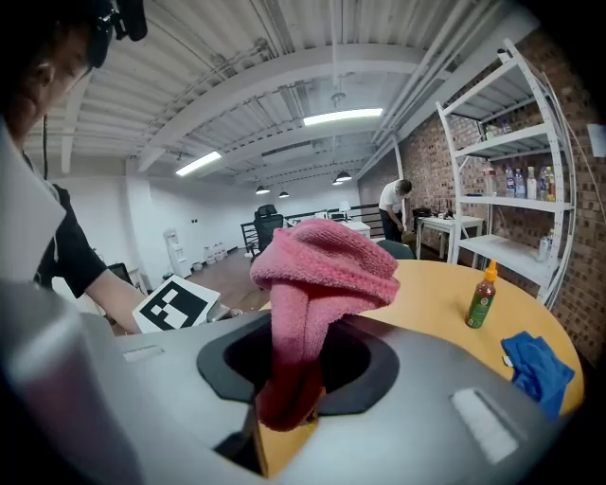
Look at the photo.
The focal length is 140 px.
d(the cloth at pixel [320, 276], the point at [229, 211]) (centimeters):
595
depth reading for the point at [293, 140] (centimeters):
292
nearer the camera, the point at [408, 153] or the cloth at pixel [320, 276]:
cloth at pixel [320, 276]
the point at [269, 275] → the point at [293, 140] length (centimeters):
368
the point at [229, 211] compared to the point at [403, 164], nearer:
point at [403, 164]
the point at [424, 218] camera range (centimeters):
164
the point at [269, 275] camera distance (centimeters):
7
